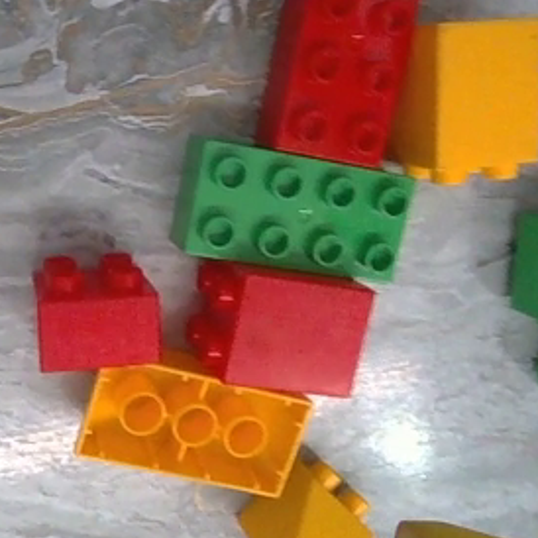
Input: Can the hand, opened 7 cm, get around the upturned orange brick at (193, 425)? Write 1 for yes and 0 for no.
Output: 1
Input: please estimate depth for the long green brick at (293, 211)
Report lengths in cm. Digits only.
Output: 21.3
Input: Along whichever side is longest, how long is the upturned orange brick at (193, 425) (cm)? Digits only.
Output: 6.3
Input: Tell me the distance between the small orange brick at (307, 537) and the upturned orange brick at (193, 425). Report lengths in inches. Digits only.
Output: 1.9
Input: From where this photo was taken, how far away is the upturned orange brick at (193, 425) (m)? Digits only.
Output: 0.226
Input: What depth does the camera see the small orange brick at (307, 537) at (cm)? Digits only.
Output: 22.8
